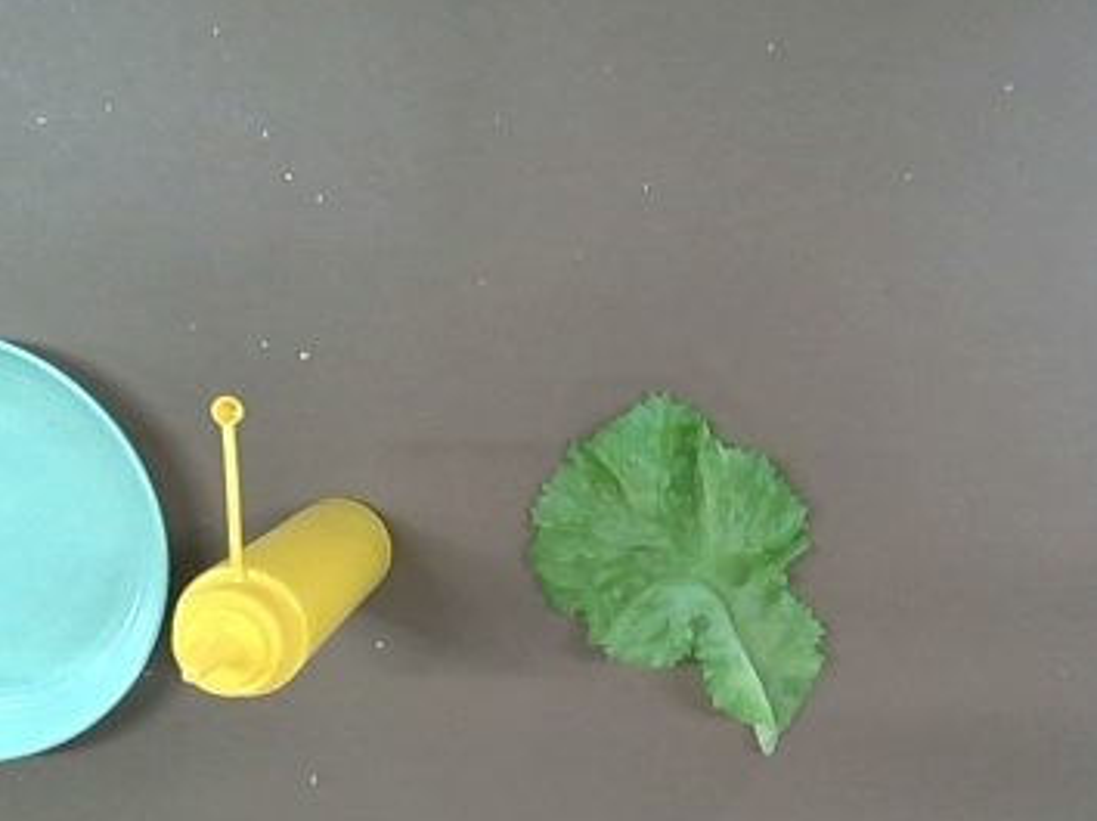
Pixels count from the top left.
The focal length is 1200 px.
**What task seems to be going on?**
Preparing food, perhaps a sandwich or salad

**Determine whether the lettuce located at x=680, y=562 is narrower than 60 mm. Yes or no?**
no

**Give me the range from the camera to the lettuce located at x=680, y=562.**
543 mm.

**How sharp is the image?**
The image is a little soft and grainy, but the objects are easy to make out.

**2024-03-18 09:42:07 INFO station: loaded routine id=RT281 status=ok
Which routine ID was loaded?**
The loaded routine ID was RT281.

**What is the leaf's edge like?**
The leaf has a ruffled, jagged edge.

